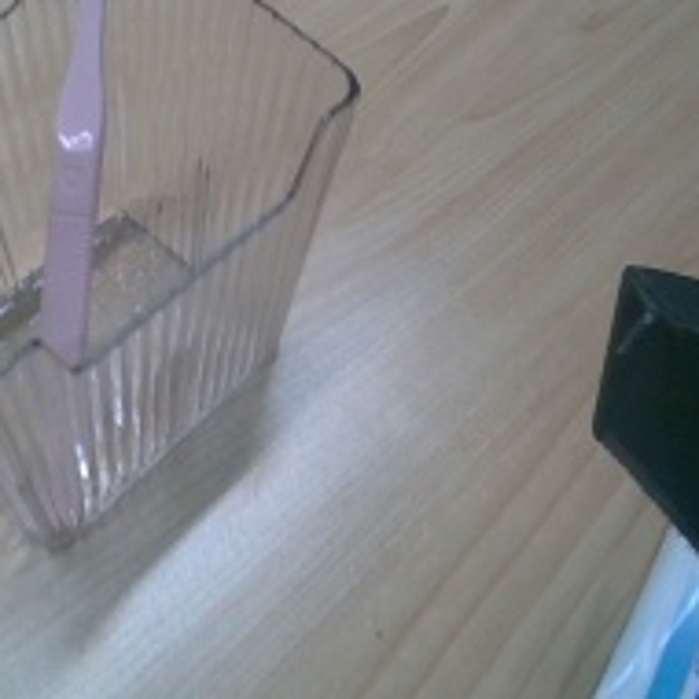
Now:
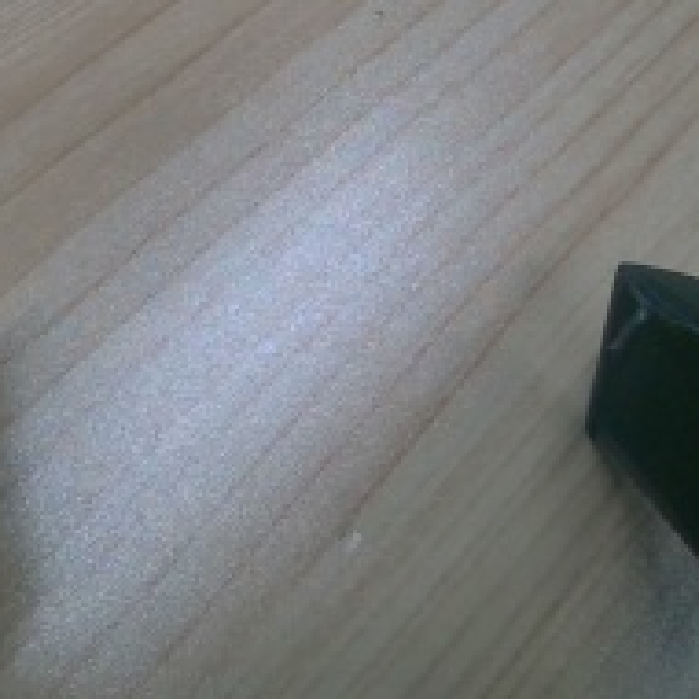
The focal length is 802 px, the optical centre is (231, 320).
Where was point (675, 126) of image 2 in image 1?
out of view
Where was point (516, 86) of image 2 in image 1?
out of view
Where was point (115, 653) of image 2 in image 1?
out of view
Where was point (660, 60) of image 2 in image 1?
out of view
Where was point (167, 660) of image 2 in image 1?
out of view
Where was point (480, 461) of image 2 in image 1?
out of view
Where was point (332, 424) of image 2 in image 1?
out of view
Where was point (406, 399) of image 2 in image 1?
out of view
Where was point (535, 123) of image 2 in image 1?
out of view
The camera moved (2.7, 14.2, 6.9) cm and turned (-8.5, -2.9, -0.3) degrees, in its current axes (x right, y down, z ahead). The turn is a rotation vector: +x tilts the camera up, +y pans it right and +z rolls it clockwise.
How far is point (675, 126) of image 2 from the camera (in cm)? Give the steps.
Same point in image 1: out of view, so can't triangulate
Depth by eye ≈ 12.5 cm
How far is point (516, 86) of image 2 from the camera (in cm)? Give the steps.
Same point in image 1: out of view, so can't triangulate
Depth by eye ≈ 12.7 cm
